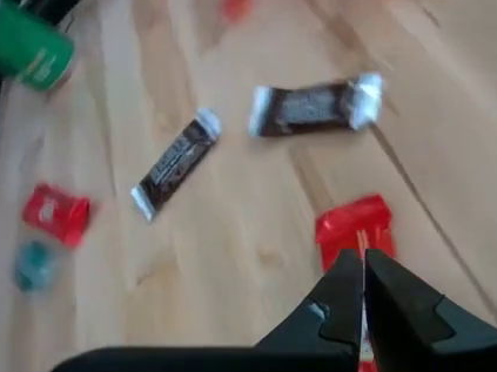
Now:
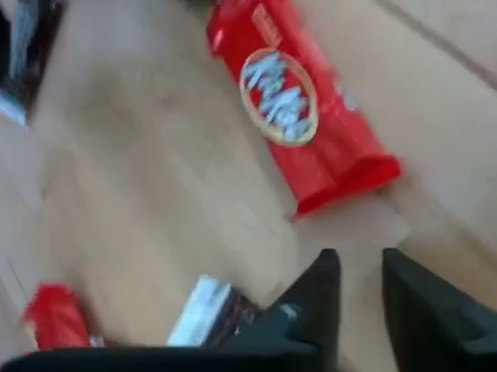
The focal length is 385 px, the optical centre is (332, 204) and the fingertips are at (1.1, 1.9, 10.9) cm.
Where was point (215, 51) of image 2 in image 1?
[317, 240]
